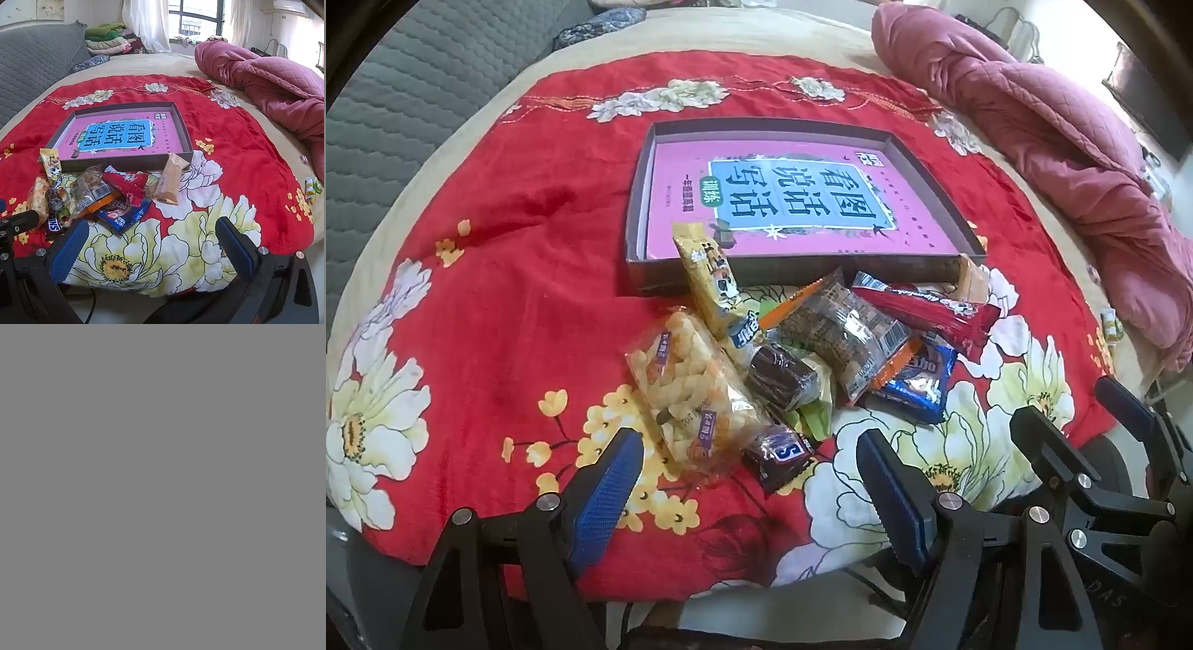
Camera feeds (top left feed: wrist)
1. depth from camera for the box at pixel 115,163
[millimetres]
The box at pixel 115,163 sits about 251 mm away.
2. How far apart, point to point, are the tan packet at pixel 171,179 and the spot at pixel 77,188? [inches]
The distance is about 5.4 in.
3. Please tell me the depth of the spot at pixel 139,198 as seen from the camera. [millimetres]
Estimated at 173 mm.
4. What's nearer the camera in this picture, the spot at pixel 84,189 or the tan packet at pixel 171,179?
The spot at pixel 84,189, I think.
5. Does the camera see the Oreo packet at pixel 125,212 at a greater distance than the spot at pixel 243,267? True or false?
True
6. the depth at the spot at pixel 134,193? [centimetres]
Roughly 17.3 cm.
